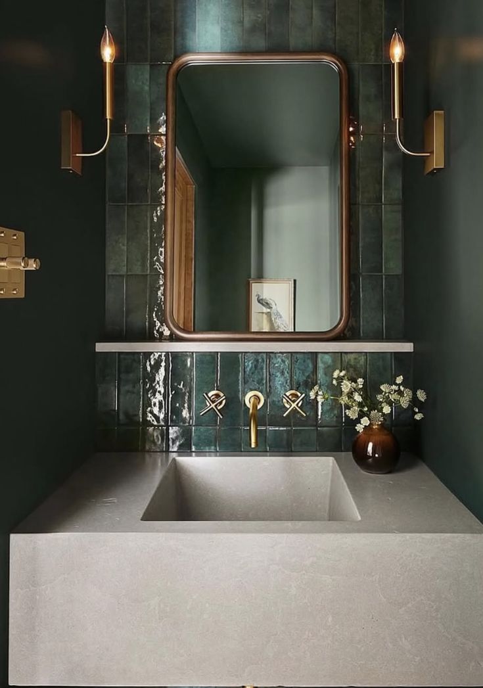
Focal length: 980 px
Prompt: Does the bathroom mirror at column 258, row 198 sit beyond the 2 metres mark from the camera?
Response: yes

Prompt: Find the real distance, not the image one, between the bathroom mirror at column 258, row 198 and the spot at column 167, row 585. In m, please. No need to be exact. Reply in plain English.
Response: Approximately 1.1 metres.

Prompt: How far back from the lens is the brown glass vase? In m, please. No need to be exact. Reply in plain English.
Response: Depth: 2.5 metres.

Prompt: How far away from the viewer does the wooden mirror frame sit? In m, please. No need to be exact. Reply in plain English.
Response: About 2.8 metres from the camera.

